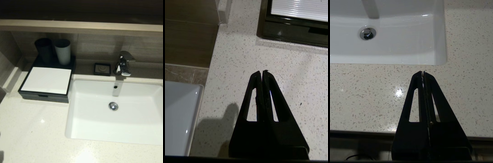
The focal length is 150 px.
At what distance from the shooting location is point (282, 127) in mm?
80

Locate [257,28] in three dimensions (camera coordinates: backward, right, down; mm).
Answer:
(-341, 27, -123)

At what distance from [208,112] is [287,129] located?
8.49 inches

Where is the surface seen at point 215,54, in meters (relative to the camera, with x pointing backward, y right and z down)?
(-0.314, -0.066, -0.058)

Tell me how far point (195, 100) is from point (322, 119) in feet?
1.309

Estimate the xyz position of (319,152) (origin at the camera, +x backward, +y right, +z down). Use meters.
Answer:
(-0.248, 0.128, 0.124)

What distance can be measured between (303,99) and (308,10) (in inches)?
7.00

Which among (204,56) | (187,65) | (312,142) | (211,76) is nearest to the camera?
(312,142)

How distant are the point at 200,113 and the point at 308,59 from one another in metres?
0.250

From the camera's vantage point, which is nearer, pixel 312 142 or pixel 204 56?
pixel 312 142

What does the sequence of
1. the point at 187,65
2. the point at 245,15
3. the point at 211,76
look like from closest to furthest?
the point at 211,76 < the point at 245,15 < the point at 187,65

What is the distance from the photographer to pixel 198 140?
25.3cm

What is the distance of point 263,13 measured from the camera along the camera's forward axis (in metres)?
0.349

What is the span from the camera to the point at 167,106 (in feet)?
1.619

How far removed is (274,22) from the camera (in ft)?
0.903

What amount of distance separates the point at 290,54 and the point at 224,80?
154 mm

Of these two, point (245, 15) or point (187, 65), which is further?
point (187, 65)

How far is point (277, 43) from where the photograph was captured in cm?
32.8

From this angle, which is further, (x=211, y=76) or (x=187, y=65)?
(x=187, y=65)

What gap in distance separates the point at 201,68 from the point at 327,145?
0.489 meters

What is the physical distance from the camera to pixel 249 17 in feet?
1.151

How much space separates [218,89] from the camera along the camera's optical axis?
287 millimetres

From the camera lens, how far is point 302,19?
0.882ft
